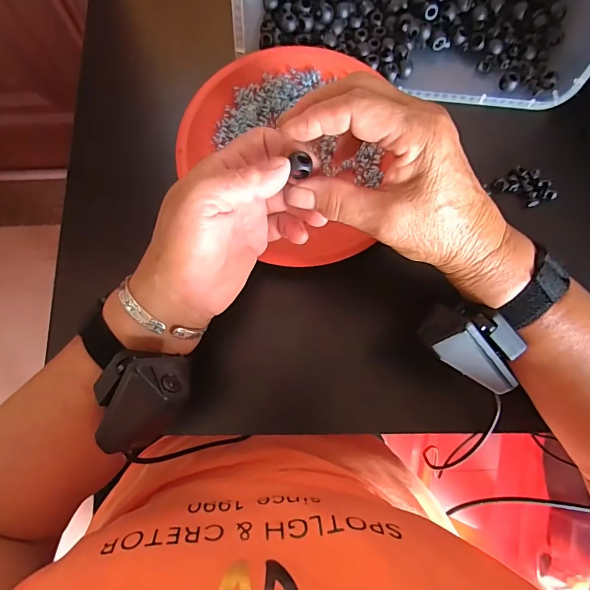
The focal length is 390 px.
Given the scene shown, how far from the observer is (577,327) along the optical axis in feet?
0.797

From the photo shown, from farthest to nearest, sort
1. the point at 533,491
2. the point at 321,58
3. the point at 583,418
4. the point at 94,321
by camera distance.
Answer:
the point at 533,491 → the point at 321,58 → the point at 583,418 → the point at 94,321

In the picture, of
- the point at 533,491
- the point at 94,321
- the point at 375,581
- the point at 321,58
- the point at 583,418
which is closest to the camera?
the point at 375,581

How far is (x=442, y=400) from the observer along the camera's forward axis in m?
0.362

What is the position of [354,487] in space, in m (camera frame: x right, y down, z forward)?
(0.043, 0.141, 0.287)

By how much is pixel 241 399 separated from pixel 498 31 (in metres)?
0.420

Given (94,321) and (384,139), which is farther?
(94,321)

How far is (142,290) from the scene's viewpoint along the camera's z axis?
0.221m

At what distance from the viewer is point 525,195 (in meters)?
0.355

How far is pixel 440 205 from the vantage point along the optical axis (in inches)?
8.52

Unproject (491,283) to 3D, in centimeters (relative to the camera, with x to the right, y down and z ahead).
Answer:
(11.6, -0.7, 23.9)

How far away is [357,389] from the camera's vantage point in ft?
1.311

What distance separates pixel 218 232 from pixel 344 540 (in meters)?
0.184

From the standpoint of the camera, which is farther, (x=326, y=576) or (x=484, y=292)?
(x=484, y=292)

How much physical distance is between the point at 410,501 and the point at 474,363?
0.159 m

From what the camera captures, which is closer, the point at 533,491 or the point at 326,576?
the point at 326,576

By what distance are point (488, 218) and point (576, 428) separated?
15.7cm

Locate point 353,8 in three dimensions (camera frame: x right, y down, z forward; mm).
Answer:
(53, -264, 370)

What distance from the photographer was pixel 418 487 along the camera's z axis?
36.0cm

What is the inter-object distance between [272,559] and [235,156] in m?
0.226

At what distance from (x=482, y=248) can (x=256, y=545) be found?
0.211m

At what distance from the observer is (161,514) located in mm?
236

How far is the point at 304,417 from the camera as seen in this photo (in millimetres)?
404
